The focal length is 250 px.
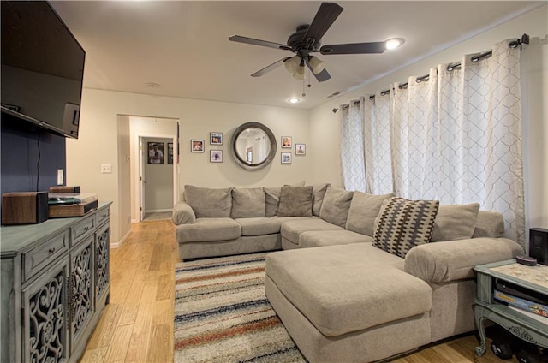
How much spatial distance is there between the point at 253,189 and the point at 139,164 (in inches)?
132

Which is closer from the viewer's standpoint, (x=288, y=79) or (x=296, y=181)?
(x=288, y=79)

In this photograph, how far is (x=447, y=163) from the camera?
237 cm

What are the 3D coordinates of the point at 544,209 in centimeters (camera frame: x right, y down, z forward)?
(194, 20, 179)

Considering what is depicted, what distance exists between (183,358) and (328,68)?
9.91ft

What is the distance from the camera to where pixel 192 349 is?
1618 mm

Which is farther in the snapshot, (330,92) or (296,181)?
(296,181)

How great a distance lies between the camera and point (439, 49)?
2.44 metres

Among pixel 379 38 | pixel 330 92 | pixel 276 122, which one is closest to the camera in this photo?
pixel 379 38

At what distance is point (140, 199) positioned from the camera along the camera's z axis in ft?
19.1

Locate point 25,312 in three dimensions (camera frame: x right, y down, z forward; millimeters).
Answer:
(-940, 493, 941)

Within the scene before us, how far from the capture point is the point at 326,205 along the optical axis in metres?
3.52

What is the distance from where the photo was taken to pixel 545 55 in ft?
5.82

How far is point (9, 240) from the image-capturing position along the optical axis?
0.98 meters

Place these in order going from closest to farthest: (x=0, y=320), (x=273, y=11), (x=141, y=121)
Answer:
(x=0, y=320), (x=273, y=11), (x=141, y=121)

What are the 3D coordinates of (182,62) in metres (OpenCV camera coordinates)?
(-0.97, -1.28, 2.66)

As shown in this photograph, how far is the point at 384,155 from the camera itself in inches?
125

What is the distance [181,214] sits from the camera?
3195 mm

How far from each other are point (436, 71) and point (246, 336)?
286 cm

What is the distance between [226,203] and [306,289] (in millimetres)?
2584

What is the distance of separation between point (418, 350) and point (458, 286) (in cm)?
50

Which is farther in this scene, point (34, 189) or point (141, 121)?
point (141, 121)

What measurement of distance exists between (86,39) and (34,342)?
2343 millimetres
